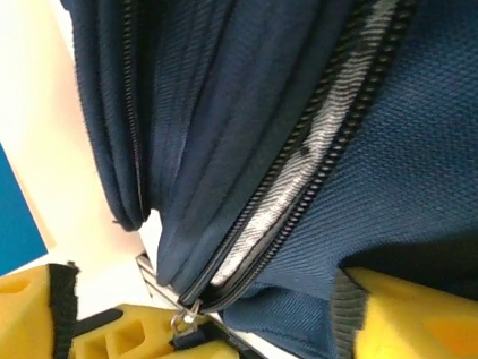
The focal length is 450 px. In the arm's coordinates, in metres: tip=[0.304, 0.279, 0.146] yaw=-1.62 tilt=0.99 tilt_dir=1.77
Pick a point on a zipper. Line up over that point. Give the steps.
Zipper: pixel (380, 26)
Going straight down, the gripper lands at: (258, 254)
Error right in the picture: about 0.007 m
Error up in the picture: about 0.056 m
Picture right, in the arm's axes = (cos(yaw), sin(yaw)) = (cos(-1.62), sin(-1.62)) = (-0.049, -0.999)
Picture up, in the arm's axes = (-sin(yaw), cos(yaw)) = (0.999, -0.049)
Move = error right * picture right + error up * picture up = 0.007 * (-0.049, -0.999) + 0.056 * (0.999, -0.049) = (0.056, -0.010) m
Goal = tip + move = (0.304, 0.279) + (0.056, -0.010) = (0.360, 0.269) m
Length of the move = sqrt(0.056^2 + (-0.010)^2) = 0.057 m
Lined up before moving (within 0.02 m)? 0.057 >= 0.02, so no
